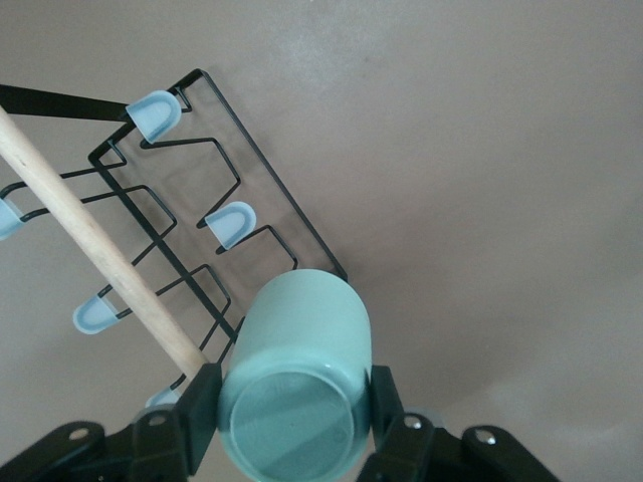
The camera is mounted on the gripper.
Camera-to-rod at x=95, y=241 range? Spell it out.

seventeen centimetres

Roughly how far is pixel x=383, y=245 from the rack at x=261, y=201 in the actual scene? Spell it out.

twelve centimetres

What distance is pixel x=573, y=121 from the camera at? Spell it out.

thirty-two centimetres

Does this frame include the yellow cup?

no

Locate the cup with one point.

x=296, y=382

